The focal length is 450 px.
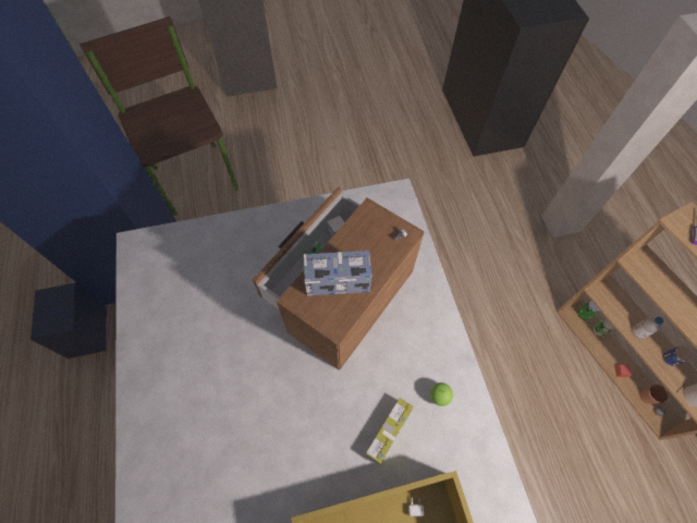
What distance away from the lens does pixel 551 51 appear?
2.215 m

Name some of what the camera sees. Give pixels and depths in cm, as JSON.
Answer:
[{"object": "box", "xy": [338, 272], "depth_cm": 107.4}]

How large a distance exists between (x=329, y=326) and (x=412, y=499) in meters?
0.489

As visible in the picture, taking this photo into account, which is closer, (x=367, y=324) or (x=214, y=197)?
(x=367, y=324)

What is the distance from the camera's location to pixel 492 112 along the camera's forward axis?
8.217 feet

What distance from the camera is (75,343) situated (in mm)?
2083

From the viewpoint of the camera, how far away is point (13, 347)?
224.1 cm

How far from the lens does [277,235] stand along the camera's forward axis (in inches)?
59.72

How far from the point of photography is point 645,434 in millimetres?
2068

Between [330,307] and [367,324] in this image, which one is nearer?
[330,307]

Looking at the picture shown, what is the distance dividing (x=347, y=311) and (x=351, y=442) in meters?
0.373

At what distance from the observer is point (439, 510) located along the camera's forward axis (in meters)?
1.141

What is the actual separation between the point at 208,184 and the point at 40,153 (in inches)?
51.54

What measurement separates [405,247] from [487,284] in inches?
52.80

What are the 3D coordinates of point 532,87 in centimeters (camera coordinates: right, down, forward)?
(97.7, -92.5, 240.3)

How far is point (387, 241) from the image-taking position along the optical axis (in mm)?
1229

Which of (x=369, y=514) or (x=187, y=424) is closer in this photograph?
(x=369, y=514)

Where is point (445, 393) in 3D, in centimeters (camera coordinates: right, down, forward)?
(26.3, 35.8, 122.0)
